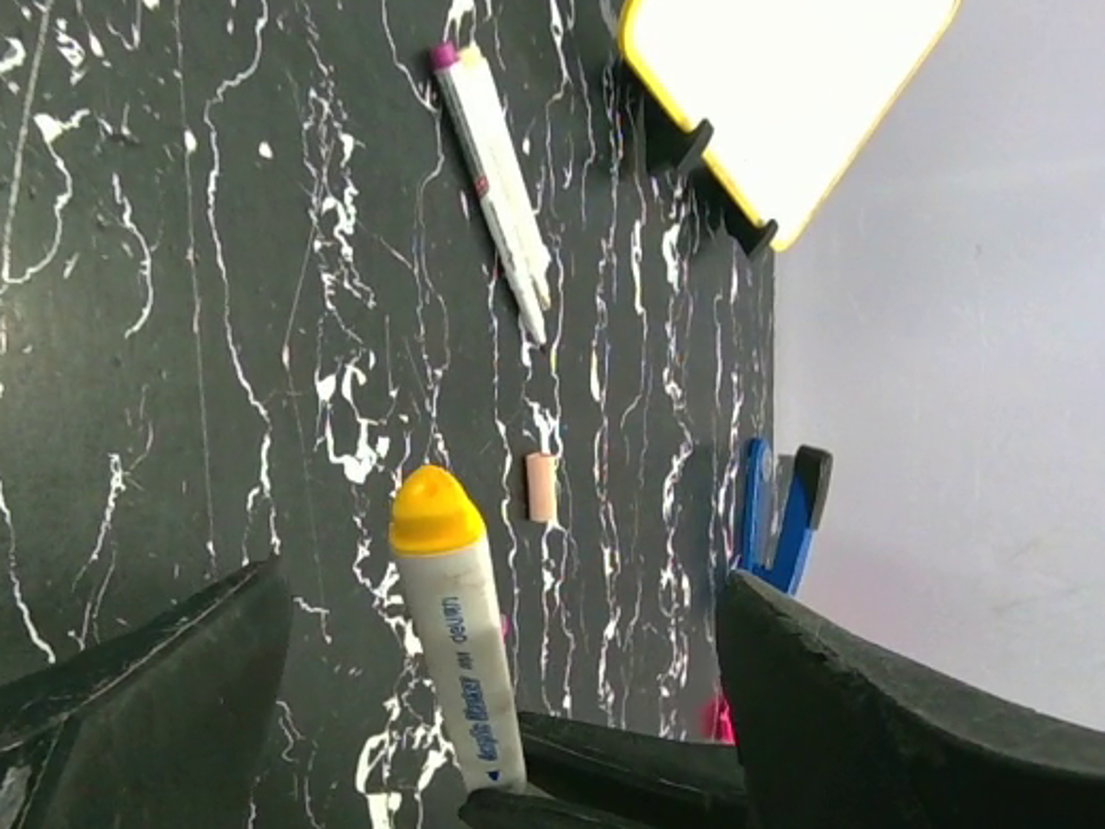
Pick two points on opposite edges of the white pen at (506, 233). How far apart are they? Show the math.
Actual size: about 13.0 cm
Opposite edges: (442, 43), (544, 345)
Apparent size = sqrt((544 - 442)^2 + (345 - 43)^2) = 319 px
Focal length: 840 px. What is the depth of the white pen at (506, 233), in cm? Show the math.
Depth = focal length * actual size / apparent size = 840 * 13.0 / 319 = 34.2 cm
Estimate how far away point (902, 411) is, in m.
0.71
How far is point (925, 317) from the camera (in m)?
0.69
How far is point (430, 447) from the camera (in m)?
0.32
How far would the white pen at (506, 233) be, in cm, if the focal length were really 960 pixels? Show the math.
Depth = focal length * actual size / apparent size = 960 * 13.0 / 319 = 39.1 cm
